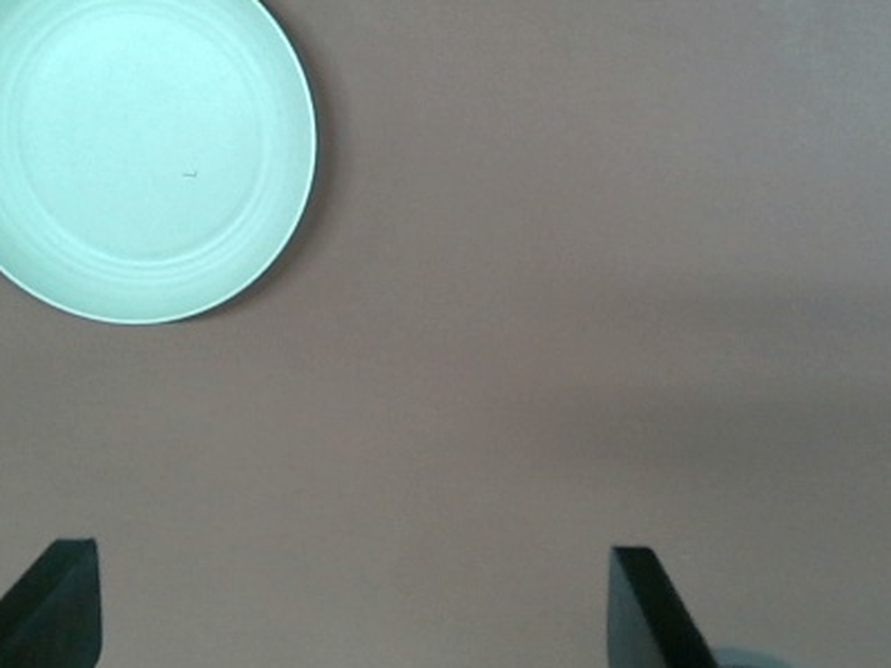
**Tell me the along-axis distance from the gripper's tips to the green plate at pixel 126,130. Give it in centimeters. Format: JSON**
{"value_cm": 38.2}

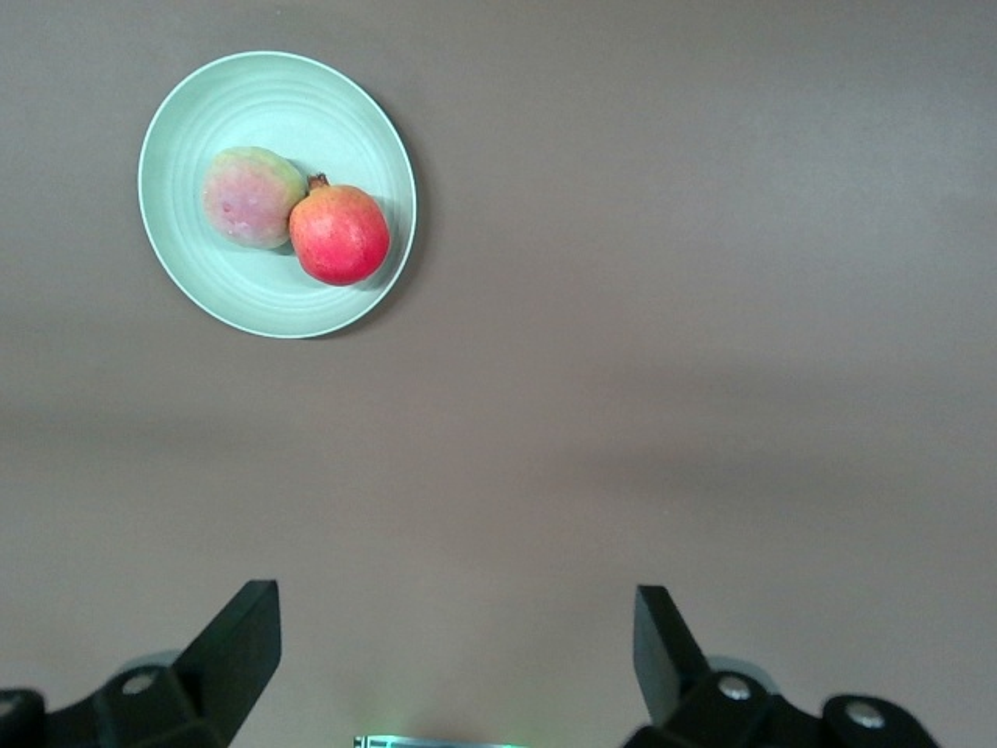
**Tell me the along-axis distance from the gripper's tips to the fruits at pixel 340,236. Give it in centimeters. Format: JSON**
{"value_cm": 30.8}

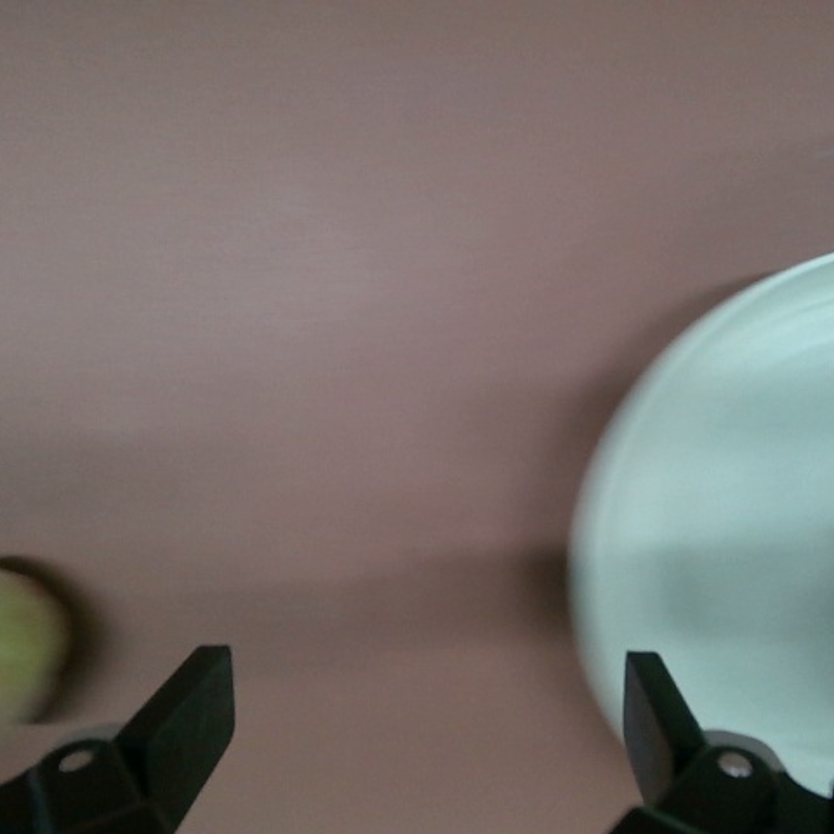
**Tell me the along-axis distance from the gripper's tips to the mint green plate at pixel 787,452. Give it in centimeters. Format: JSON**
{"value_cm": 9.1}

